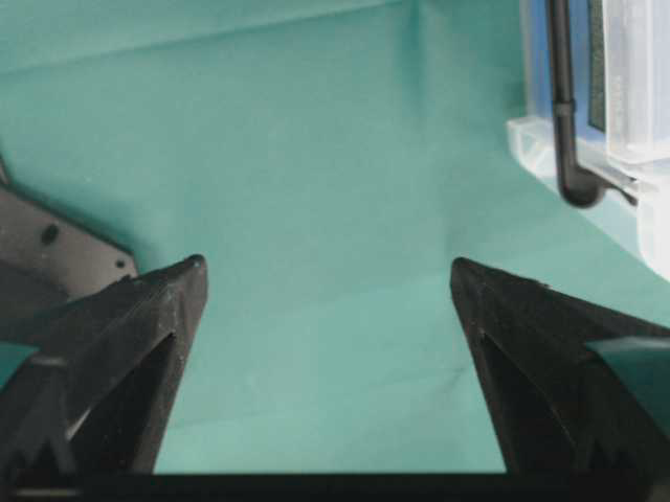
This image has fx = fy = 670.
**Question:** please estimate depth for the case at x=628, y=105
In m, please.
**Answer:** Around 0.235 m

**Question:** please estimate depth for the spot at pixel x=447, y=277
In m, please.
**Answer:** Around 0.432 m

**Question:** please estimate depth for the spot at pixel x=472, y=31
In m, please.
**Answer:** Around 0.373 m

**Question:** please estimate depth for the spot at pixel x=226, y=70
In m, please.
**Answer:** Around 0.365 m

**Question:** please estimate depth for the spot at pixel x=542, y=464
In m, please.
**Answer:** Around 0.123 m

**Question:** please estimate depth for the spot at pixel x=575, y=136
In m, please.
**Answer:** Around 0.300 m

